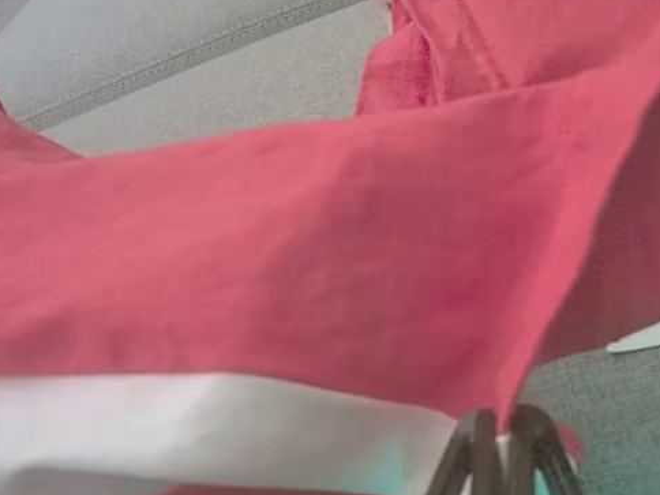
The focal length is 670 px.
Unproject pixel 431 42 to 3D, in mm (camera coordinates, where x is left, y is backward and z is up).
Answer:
(-27, -186, 53)

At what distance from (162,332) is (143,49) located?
0.55 m

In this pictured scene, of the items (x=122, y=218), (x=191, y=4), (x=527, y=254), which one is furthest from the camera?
(x=191, y=4)

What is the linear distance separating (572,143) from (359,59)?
8.23 inches

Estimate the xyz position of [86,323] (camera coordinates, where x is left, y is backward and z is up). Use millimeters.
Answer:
(39, -123, -13)

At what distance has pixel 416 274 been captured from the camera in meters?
0.11

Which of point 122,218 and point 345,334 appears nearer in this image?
point 345,334

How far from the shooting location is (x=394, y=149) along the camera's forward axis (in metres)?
0.12

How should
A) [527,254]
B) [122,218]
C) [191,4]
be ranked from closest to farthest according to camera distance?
[527,254], [122,218], [191,4]

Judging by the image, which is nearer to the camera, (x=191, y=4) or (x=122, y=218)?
(x=122, y=218)

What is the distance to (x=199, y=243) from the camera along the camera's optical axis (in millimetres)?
125

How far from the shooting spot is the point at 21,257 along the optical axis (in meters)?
0.14

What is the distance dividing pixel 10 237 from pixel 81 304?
1.17 inches

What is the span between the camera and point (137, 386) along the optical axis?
4.58 inches

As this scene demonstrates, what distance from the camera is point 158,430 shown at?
0.11 meters

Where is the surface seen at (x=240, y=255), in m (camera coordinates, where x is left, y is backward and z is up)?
(0.014, -0.119, -0.002)

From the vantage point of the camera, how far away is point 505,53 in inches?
6.92

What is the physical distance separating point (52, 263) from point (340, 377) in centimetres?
5.9

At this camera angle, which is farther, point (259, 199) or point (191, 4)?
point (191, 4)

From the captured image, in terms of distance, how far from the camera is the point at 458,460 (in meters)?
0.09

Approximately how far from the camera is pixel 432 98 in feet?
0.63

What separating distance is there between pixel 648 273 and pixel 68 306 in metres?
0.10
